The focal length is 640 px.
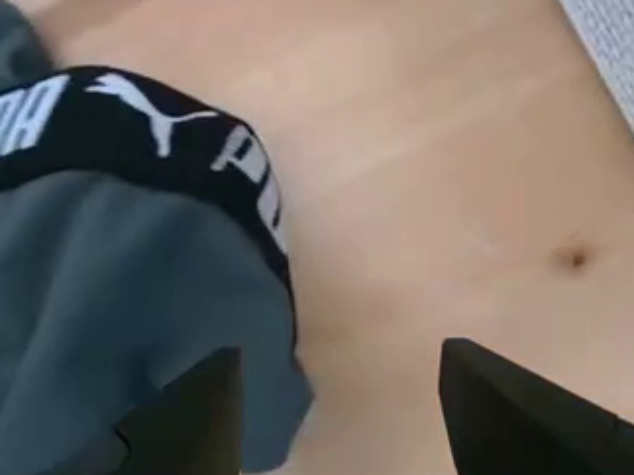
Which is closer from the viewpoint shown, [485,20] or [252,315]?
[252,315]

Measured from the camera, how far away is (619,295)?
19.2cm

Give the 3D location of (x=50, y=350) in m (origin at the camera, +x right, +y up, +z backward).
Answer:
(-0.065, -0.027, -0.149)

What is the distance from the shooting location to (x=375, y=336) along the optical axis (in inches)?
7.59

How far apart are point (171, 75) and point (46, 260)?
74 millimetres

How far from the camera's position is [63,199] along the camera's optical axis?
0.162m

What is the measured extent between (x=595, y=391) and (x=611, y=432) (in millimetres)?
130

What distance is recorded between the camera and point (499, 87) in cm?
19.9

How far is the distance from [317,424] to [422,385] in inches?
1.34

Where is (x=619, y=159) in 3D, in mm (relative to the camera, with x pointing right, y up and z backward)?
(90, 23, -195)

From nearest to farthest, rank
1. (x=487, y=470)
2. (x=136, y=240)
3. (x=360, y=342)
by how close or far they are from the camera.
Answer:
(x=487, y=470), (x=136, y=240), (x=360, y=342)

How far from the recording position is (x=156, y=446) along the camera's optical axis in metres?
0.067

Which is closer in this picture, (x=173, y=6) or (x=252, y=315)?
(x=252, y=315)

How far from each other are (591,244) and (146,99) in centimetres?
13.5

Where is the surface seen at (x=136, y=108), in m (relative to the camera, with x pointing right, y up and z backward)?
(-0.048, 0.034, -0.167)

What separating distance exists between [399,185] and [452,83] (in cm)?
3.5

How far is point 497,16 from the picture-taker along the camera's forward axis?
0.657 ft

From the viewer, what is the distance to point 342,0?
202mm

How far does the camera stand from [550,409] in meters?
0.078

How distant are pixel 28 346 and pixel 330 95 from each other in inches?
4.49

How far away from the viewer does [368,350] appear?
192mm

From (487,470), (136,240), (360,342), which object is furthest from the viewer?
(360,342)
